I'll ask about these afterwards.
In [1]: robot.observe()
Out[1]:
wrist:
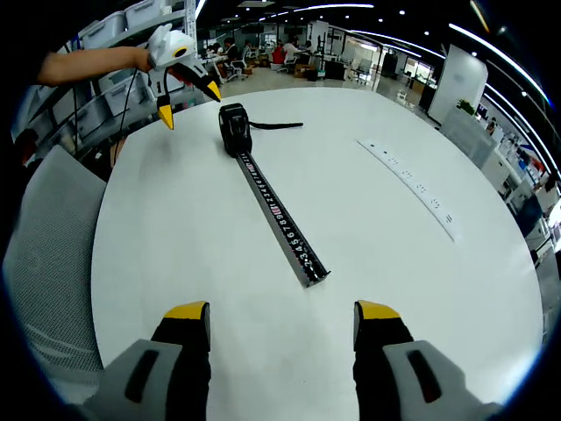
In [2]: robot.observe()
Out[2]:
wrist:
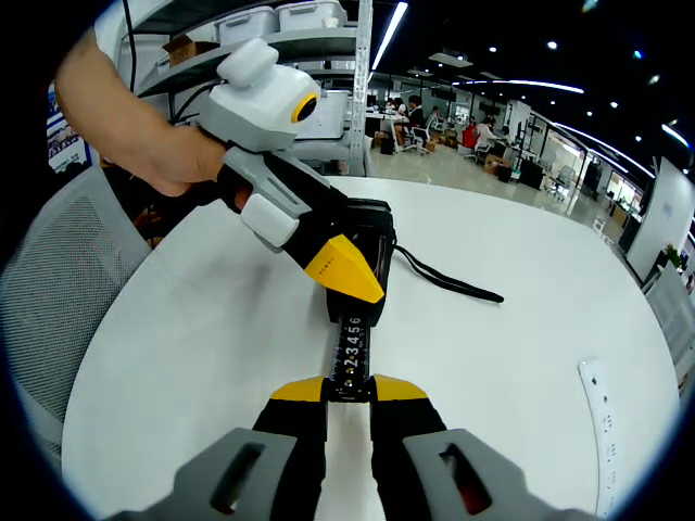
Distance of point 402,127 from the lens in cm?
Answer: 349.5 cm
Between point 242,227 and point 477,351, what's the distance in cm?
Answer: 32.4 cm
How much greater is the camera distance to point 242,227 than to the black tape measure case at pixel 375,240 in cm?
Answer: 12.7 cm
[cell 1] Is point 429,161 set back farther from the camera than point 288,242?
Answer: Yes
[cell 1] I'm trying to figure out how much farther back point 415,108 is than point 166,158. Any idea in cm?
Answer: 301.6 cm
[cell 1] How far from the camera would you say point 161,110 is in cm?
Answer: 22.7 cm
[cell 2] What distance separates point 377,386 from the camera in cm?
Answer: 9.0 cm
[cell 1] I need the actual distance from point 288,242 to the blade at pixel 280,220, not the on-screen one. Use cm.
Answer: 3.2 cm
